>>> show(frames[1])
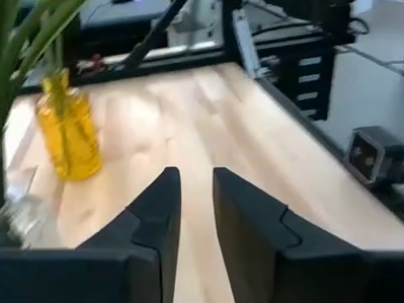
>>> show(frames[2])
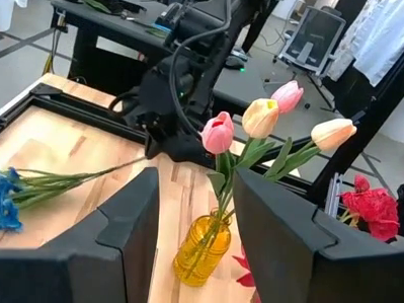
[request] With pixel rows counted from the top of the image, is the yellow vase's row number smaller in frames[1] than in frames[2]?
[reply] yes
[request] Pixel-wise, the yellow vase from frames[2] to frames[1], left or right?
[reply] left
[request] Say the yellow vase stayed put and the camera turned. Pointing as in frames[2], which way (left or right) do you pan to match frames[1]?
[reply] right
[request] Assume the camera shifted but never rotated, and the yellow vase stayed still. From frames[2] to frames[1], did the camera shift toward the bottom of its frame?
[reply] yes
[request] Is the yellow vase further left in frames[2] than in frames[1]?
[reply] no
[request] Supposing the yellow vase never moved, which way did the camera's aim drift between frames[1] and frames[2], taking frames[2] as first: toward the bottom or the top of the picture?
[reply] the bottom
